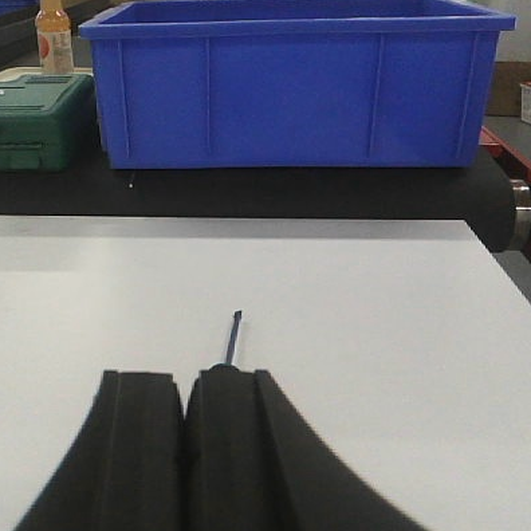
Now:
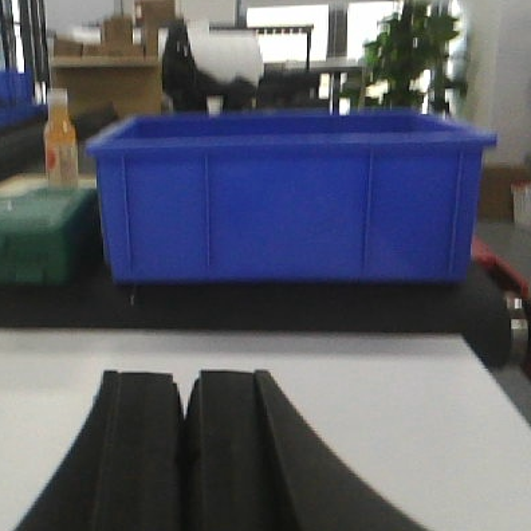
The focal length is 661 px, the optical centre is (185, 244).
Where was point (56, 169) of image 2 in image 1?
[51, 58]
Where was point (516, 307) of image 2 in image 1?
[523, 190]
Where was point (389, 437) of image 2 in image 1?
[388, 315]
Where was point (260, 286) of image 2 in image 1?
[262, 173]
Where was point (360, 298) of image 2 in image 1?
[363, 184]
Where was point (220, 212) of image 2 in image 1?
[221, 95]
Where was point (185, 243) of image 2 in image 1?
[185, 128]
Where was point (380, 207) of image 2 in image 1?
[388, 88]
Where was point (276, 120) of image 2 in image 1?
[281, 0]
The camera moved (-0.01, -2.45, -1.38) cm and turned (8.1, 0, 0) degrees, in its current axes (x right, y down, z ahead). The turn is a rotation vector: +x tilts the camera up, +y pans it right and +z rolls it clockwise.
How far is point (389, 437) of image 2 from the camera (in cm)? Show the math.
Same point in image 1: (388, 315)
Lens distortion: small
With the camera's turn undone = (388, 315) rotated by (-8.1, 0, 0) degrees = (393, 412)
Parallax in y = 412 − 437 = -25 px
Pixels from centre = 412 − 244 = 168 px
Depth = (focal length × move down − pixels from centre × move ahead) ÷ parallax = (661 × (-2.45) − 168 × (-1.38)) ÷ (-25) = (-1619.45 − (-231.84)) ÷ (-25) = -1387.61 ÷ (-25) = 55.5 cm
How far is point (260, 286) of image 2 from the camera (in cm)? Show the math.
Same point in image 1: (262, 173)
Lens distortion: small
With the camera's turn undone = (262, 173) rotated by (-8.1, 0, 0) degrees = (262, 267)
Parallax in y = 267 − 286 = -19 px
Pixels from centre = 267 − 244 = 23 px
Depth = (focal length × move down − pixels from centre × move ahead) ÷ parallax = (661 × (-2.45) − 23 × (-1.38)) ÷ (-19) = (-1619.45 − (-31.74)) ÷ (-19) = -1587.71 ÷ (-19) = 83.6 cm
